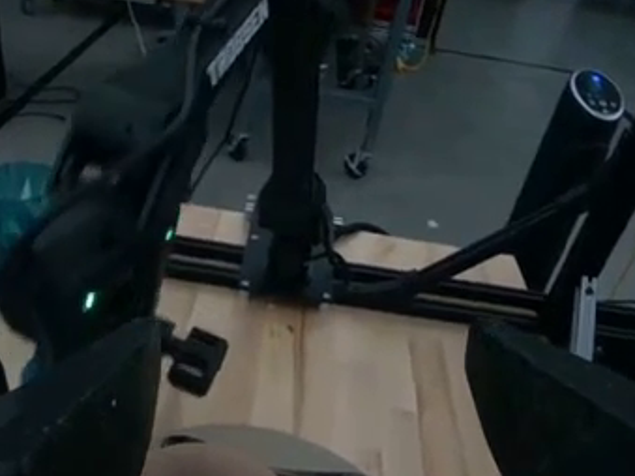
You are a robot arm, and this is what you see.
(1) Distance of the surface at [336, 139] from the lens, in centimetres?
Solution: 321.9 centimetres
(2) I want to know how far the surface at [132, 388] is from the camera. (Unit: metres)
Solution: 0.087 metres
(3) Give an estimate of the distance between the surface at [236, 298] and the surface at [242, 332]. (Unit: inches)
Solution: 2.4 inches
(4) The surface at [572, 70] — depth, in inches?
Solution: 184.5 inches
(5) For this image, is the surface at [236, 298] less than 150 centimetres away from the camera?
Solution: yes
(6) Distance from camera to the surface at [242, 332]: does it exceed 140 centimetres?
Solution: no
